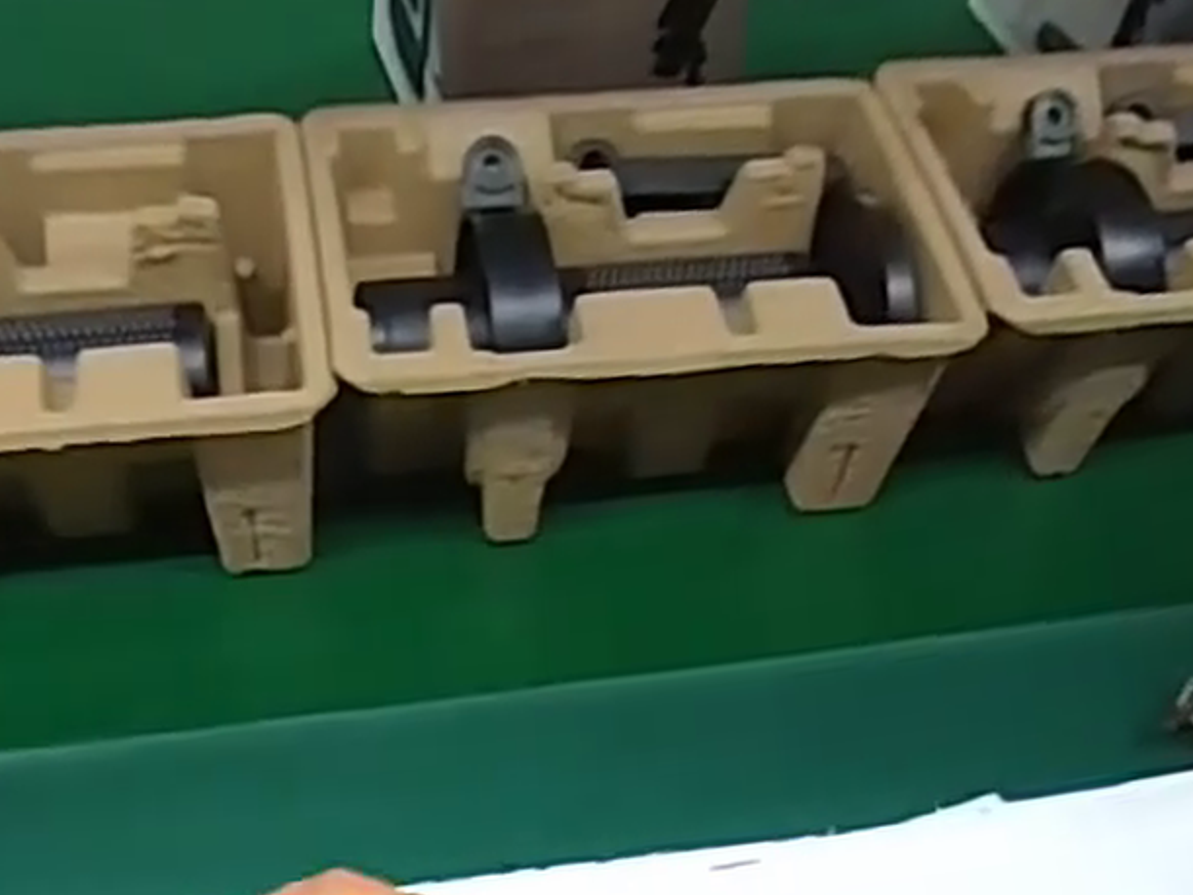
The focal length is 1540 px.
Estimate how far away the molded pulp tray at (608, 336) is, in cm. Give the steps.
Endpoints: (328, 340), (982, 302)
Physical size ≈ 25.2 cm
Apparent size = √((982 − 328)² + (340 − 302)²) = 655 px
Depth = focal length × physical size ÷ apparent size = 1540 × 25.2 ÷ 655 = 59.2 cm
